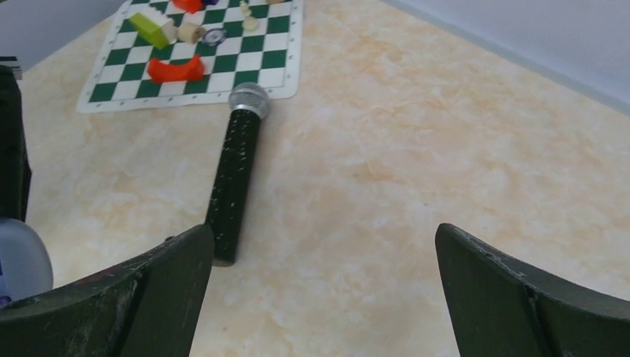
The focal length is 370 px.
What is the depth value of the surface at (477, 300), in m? Use a full sentence.
The distance from the camera to the surface at (477, 300) is 0.11 metres.
From the camera's viewpoint, is the surface at (467, 62) closer in than the surface at (577, 125)? Answer yes or no.
no
What's the camera's distance to the surface at (317, 163), in m? Use a full sentence.
Measured from the camera, the surface at (317, 163) is 0.45 metres away.
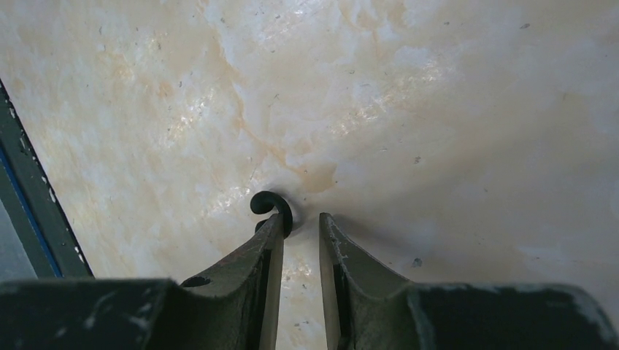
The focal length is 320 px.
What is the depth value of the surface at (458, 72), in m? Use a full sentence.
The distance from the camera to the surface at (458, 72) is 0.11 metres.
From the camera's viewpoint, is the surface at (533, 208) closer in than the surface at (323, 263)? Answer yes or no.
yes
What's the camera's distance to the surface at (515, 271), in m? Use a full sentence.
Measured from the camera, the surface at (515, 271) is 0.12 metres away.
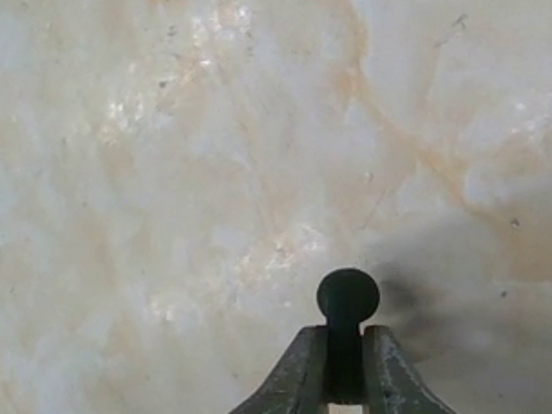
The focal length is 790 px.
What is the depth value of the surface at (447, 6), in m? Use a full sentence.
The distance from the camera to the surface at (447, 6) is 0.14 metres.
From the camera's viewpoint, is the surface at (444, 357) closer in than the surface at (145, 290)? Answer yes or no.
yes
What's the camera's distance to the surface at (113, 64), in m? Use a full sentence.
Measured from the camera, the surface at (113, 64) is 0.22 metres away.
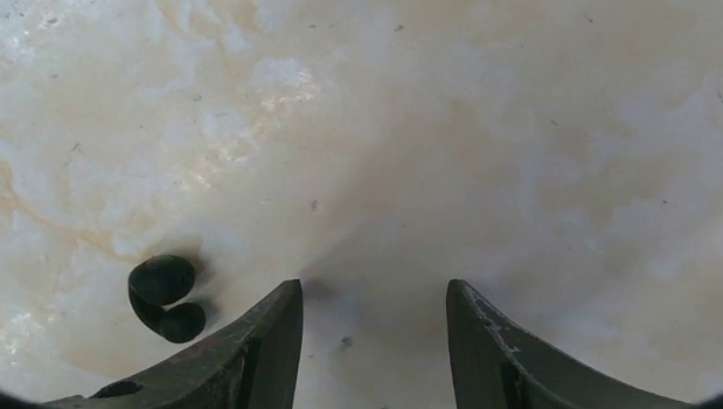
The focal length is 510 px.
What is the depth value of the surface at (47, 7), in m? Use a full sentence.
The distance from the camera to the surface at (47, 7) is 0.14 metres.
What's the camera's distance to the surface at (13, 127), in m? Use a full sentence.
Measured from the camera, the surface at (13, 127) is 0.15 metres away.
